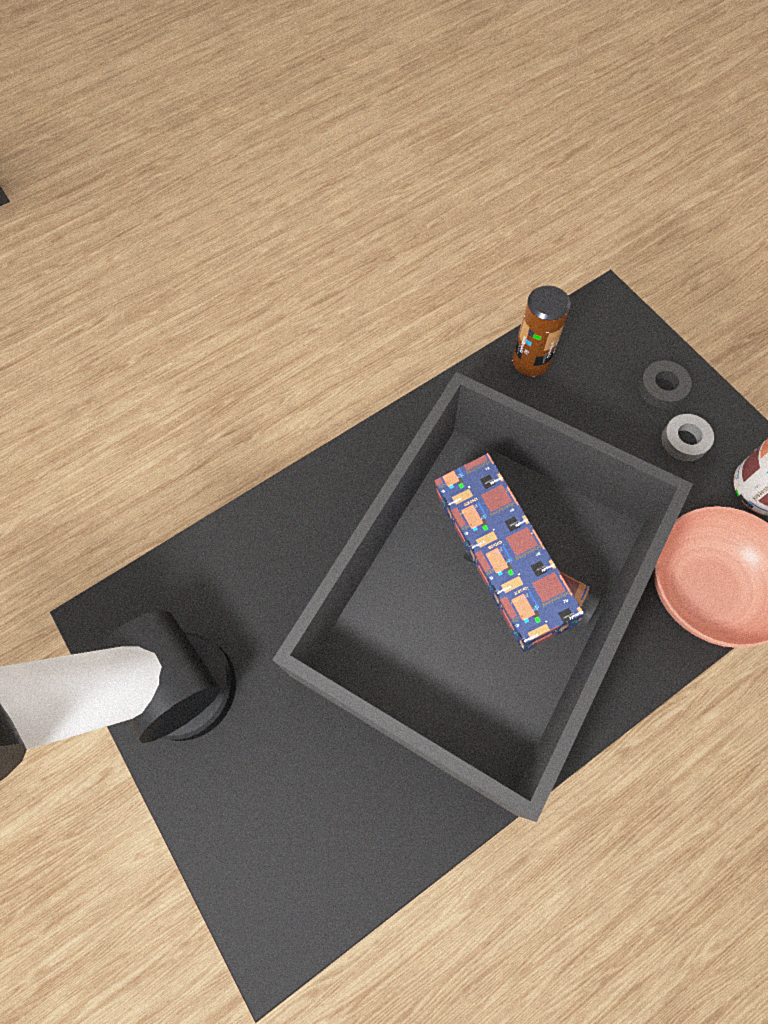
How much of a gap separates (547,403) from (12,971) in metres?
1.435

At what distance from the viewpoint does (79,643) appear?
0.828 m

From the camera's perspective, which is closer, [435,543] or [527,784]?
[527,784]

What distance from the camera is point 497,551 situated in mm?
727

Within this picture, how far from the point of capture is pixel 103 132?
211.5cm

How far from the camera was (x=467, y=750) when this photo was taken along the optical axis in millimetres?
767

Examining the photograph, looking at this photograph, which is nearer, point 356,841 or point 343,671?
point 356,841

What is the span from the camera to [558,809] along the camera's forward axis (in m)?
1.364

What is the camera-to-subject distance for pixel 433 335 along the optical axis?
5.899 ft

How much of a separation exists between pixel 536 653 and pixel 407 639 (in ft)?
0.508

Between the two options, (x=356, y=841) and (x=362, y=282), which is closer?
(x=356, y=841)

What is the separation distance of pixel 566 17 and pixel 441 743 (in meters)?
2.489

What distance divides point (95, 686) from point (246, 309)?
144.7 cm

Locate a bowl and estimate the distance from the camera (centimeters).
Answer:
(717,576), 83.2 centimeters

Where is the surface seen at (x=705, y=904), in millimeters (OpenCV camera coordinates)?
(619, 755, 1295)

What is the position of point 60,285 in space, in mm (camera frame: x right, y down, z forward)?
(-911, -638, 1895)

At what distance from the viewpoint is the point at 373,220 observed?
1.952m

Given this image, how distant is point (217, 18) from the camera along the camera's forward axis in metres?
2.303
